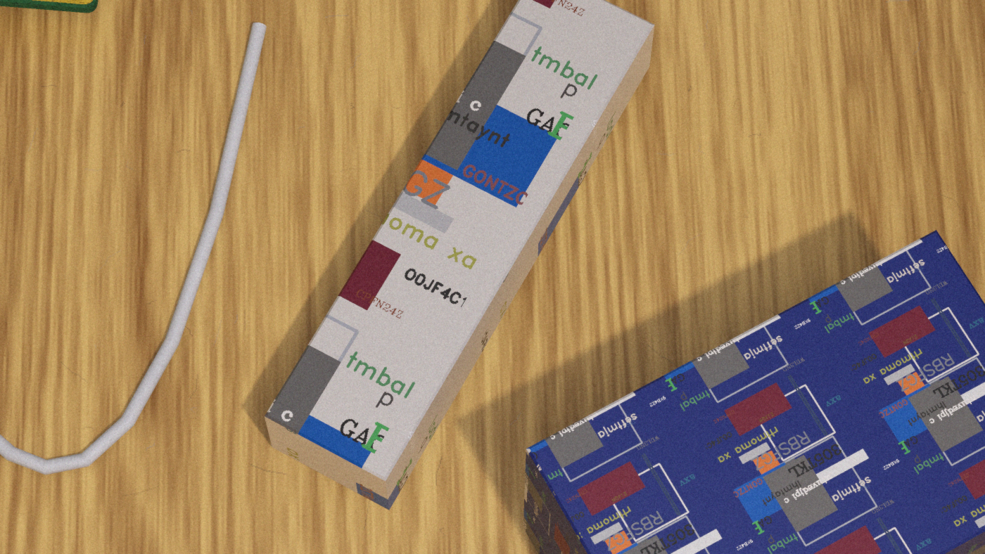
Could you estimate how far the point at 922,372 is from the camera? 33.5 in
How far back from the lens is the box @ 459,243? 36.4 in
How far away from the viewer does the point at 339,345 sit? 35.9 in
